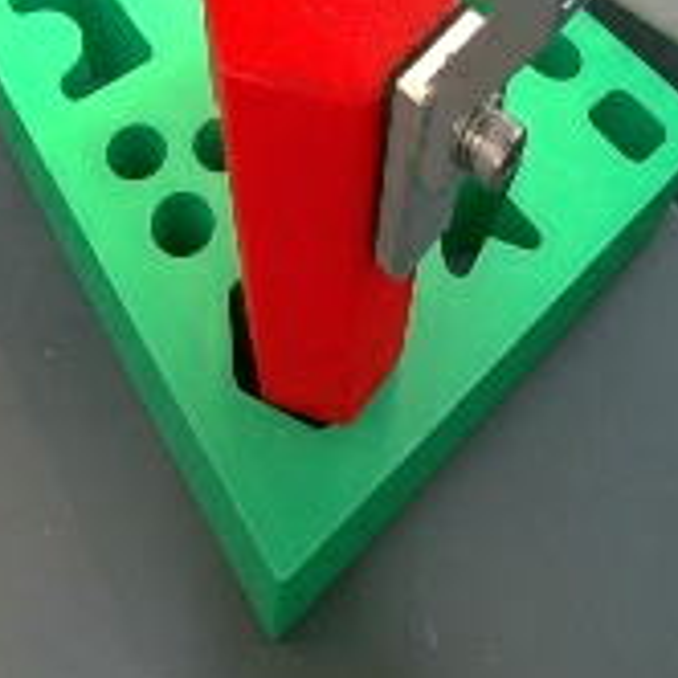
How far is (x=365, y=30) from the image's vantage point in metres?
0.120

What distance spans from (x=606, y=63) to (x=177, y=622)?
244 millimetres

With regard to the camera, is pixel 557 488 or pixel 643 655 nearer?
pixel 643 655

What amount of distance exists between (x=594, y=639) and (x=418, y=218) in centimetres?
15.4

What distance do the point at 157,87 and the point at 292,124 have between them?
0.144 metres

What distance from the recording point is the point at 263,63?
0.115m

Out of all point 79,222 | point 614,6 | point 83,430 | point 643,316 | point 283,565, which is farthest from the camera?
point 614,6

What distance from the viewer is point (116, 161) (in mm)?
237

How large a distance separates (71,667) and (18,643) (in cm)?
1.9

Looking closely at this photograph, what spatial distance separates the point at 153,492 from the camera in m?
0.230

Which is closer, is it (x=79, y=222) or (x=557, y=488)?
(x=79, y=222)

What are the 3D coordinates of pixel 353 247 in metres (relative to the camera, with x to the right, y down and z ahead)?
(0.003, -0.015, 0.139)

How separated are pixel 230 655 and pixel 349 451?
68 mm

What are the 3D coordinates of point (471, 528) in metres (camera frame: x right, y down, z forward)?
(0.048, 0.051, 0.240)

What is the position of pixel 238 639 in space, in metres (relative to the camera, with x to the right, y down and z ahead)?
(-0.033, 0.074, 0.214)

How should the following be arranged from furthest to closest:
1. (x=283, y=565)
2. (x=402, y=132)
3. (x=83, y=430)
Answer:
(x=83, y=430) > (x=283, y=565) > (x=402, y=132)

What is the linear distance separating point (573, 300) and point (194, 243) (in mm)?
146

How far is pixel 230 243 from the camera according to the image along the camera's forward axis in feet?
0.706

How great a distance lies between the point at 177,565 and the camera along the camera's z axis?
22.1 cm

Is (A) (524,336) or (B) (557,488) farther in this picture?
(B) (557,488)

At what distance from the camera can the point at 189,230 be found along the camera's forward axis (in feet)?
0.770

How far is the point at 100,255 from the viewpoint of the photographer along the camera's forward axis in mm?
207

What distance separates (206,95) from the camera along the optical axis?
9.55 inches
